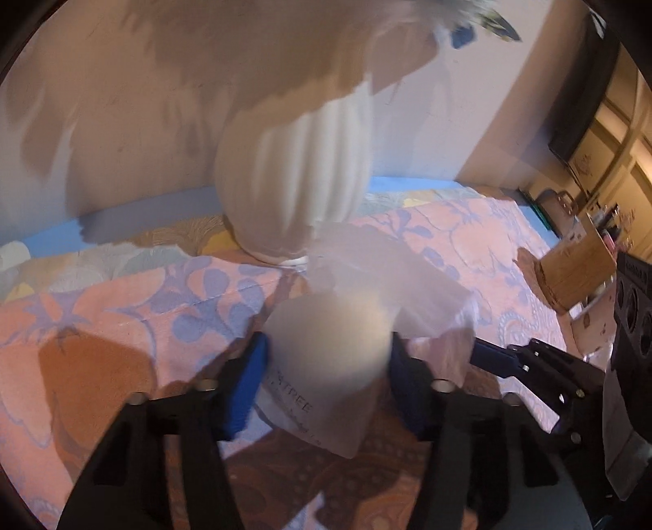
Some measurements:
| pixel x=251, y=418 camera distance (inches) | 4.0 |
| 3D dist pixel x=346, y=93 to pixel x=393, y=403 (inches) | 6.2 |
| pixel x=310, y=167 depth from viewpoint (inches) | 3.9 |
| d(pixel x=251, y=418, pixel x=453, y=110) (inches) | 13.5 |
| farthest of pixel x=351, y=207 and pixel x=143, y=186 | pixel x=143, y=186 |
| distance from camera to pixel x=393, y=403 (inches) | 4.9 |
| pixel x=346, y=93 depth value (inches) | 3.3 |
